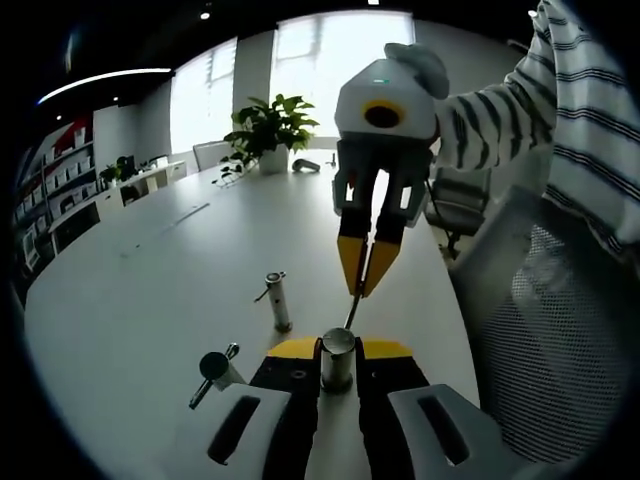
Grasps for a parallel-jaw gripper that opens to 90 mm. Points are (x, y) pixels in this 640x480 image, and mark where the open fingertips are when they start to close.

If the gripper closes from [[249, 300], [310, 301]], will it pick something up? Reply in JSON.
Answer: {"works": true}

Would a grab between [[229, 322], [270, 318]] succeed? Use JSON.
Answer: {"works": false, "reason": "finger_hits_object"}

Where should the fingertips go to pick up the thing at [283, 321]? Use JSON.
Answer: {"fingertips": [[258, 307], [297, 300]]}

